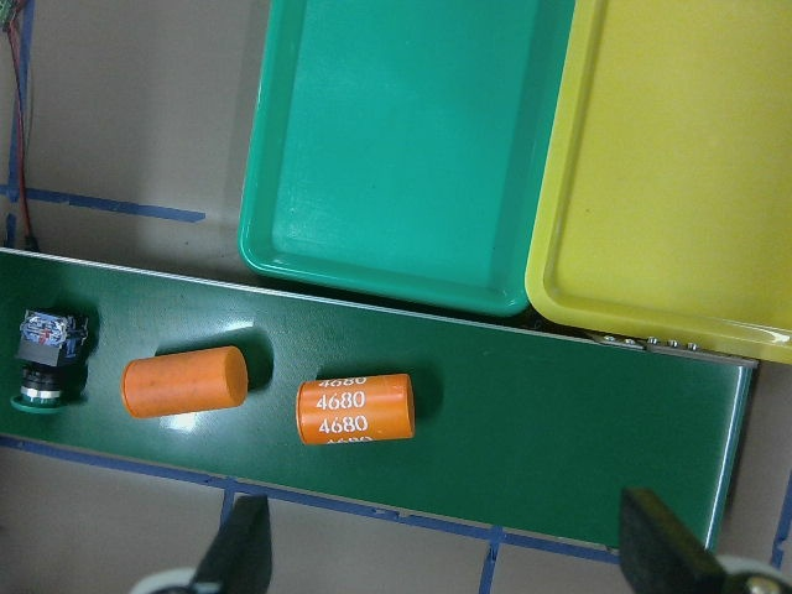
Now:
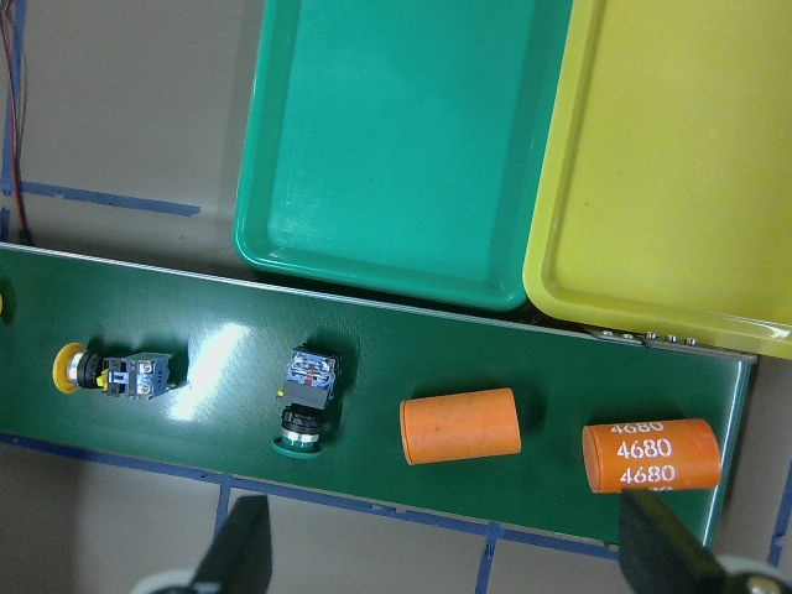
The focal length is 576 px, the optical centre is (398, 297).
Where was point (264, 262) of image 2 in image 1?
[268, 268]
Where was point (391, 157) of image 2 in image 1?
[393, 164]
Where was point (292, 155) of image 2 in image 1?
[296, 162]
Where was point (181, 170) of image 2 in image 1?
[186, 177]
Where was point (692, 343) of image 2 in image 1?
[693, 348]
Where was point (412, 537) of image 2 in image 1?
[414, 542]
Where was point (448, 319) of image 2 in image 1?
[450, 325]
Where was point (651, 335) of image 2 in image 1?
[652, 340]
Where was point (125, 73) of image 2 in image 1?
[131, 82]
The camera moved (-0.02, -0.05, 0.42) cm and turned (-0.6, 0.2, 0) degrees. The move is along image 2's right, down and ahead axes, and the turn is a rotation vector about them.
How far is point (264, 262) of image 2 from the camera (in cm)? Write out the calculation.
Same point in image 1: (268, 268)
Lens distortion: small
Corrected for the turn = (268, 268) rotated by (0.6, -0.2, 0) degrees = (266, 262)
Disparity in x = 266 - 264 = 2 px, too small to triangulate
Depth by eye: about 47.7 cm
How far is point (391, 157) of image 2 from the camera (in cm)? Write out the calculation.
Same point in image 1: (393, 164)
Lens distortion: small
Corrected for the turn = (393, 164) rotated by (0.6, -0.2, 0) degrees = (391, 158)
Disparity in y = 158 - 157 = 1 px, too small to triangulate
Depth by eye: about 48.5 cm
